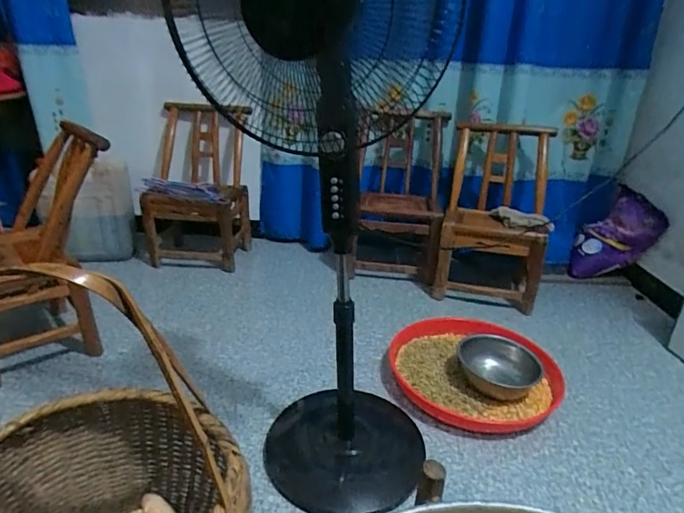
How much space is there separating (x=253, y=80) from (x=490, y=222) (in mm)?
1159

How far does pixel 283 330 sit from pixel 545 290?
0.98 metres

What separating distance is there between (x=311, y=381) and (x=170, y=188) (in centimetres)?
88.0

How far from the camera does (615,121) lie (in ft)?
5.90

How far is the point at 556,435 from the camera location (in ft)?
3.56

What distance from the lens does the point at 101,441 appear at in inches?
30.80

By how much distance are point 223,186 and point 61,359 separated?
793 millimetres

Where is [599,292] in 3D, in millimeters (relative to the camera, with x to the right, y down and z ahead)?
(977, 137, 1736)

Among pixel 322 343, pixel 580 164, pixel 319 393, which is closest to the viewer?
pixel 319 393

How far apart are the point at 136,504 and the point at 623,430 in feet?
3.60

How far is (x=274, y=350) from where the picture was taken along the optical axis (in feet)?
4.41

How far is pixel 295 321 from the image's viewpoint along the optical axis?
1.48 metres

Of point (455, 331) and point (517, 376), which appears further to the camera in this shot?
point (455, 331)

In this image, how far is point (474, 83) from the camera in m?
1.81

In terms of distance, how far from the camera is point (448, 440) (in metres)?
1.07

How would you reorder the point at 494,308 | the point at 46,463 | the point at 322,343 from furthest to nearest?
the point at 494,308 → the point at 322,343 → the point at 46,463

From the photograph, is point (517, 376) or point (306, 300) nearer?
point (517, 376)

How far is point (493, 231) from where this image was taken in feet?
5.06

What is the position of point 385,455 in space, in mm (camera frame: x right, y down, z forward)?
(110, 497, 1144)

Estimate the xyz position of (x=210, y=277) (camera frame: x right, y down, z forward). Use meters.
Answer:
(-0.485, 0.078, 1.683)

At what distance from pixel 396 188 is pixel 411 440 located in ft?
3.45

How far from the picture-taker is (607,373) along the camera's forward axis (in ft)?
4.34

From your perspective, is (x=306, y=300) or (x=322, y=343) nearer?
(x=322, y=343)
